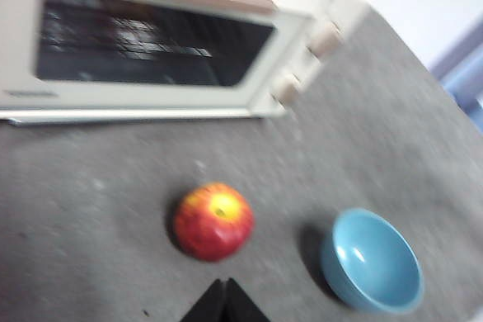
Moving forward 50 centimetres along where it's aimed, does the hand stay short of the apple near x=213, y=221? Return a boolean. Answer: false
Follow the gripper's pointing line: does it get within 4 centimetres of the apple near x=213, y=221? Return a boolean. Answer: false
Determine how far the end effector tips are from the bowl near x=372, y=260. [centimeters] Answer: 39.9 centimetres
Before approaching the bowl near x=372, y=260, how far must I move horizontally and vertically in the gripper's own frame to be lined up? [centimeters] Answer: 18.4 centimetres to the right / 16.8 centimetres down
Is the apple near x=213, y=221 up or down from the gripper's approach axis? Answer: down
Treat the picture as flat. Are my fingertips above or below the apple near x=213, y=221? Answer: below
